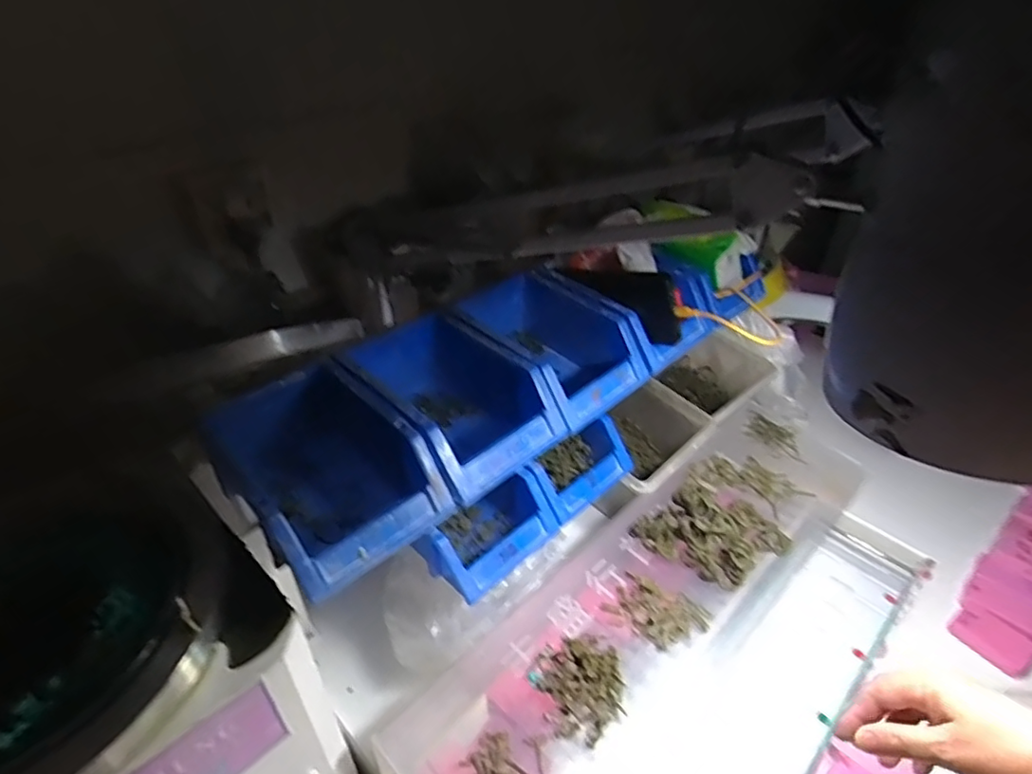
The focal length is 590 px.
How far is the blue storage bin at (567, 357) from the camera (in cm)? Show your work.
Edge pixels: (502, 282), (621, 399)
Actual span ≈ 17.7 cm
Span in the image = sqrt((621 - 502)^2 + (399 - 282)^2) = 167 px
Depth = focal length * actual span / span in the image = 590 * 17.7 / 167 = 62.5 cm
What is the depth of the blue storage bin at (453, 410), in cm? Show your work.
Edge pixels: (401, 325), (520, 467)
Actual span ≈ 17.2 cm
Span in the image = sqrt((520 - 401)^2 + (467 - 325)^2) = 185 px
Depth = focal length * actual span / span in the image = 590 * 17.2 / 185 = 54.9 cm
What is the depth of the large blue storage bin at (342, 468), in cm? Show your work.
Edge pixels: (265, 386), (382, 562)
Actual span ≈ 16.9 cm
Span in the image = sqrt((382 - 265)^2 + (562 - 386)^2) = 211 px
Depth = focal length * actual span / span in the image = 590 * 16.9 / 211 = 47.3 cm
